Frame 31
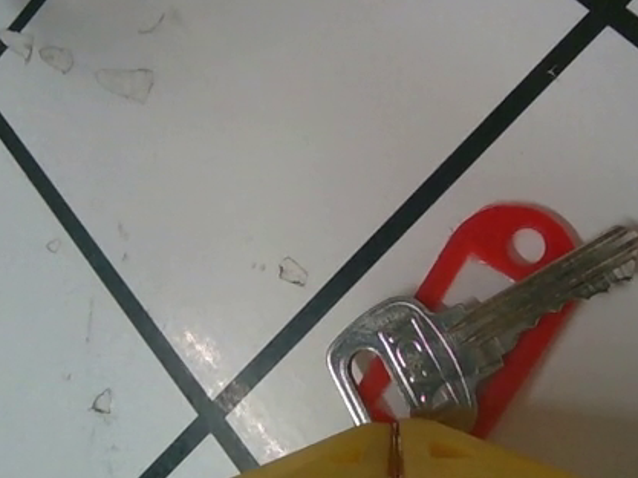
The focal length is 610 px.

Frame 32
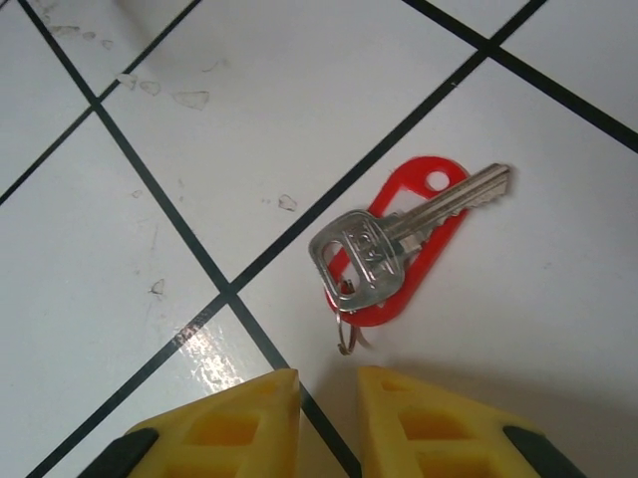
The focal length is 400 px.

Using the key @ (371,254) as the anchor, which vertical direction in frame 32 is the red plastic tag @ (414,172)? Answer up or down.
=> Up
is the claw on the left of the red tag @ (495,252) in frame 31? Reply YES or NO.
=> YES
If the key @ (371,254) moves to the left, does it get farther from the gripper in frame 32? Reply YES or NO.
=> NO
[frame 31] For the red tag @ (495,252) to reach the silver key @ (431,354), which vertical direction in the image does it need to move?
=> Down
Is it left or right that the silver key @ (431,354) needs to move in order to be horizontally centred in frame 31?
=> Left
